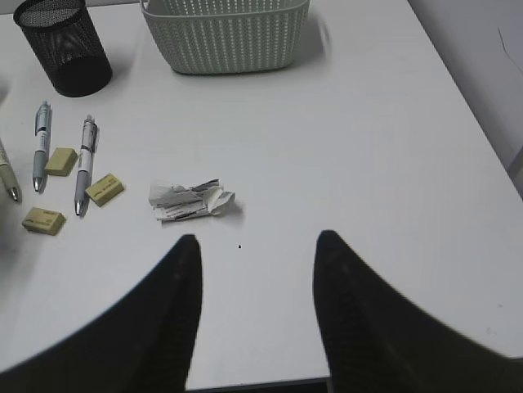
In gripper-forward terms, how far away is the waste paper @ [189, 201] from the tips, in centimetres? 24.7
Align with the waste paper @ [189, 201]: left or right? left
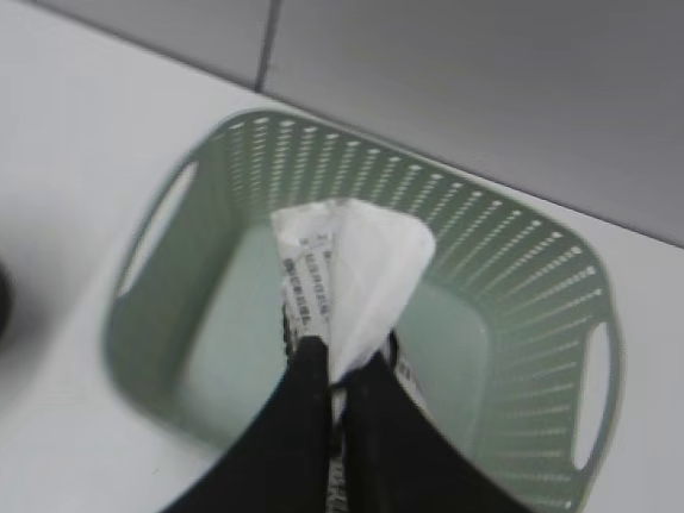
In gripper-forward terms, how far away is the pale-green basket @ [521, 227] from the tips, in centimetres? 16.0
Align with the pale-green basket @ [521, 227]: left or right? right
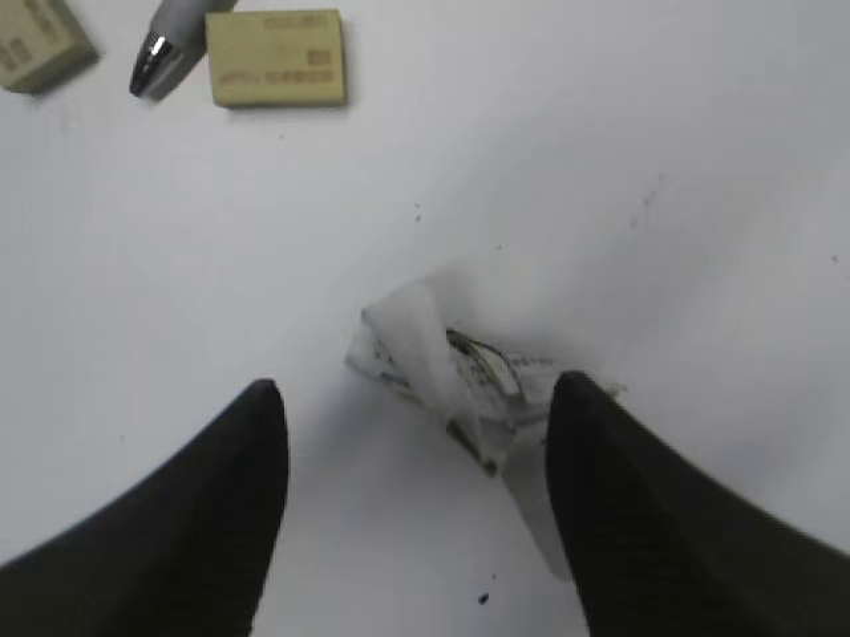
In gripper-forward terms, how far away is the paper @ [458, 372] from the tips, in centimetres? 3.0
Align with the eraser @ [276, 57]: left or right? left
